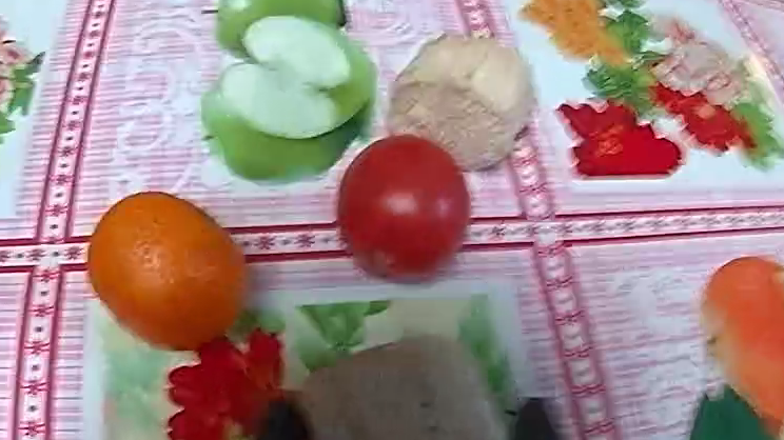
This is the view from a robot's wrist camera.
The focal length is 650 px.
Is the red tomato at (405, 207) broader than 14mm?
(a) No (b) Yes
b
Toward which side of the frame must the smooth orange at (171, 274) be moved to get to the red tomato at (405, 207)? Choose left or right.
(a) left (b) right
b
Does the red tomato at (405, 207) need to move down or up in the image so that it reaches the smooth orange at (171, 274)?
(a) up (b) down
b
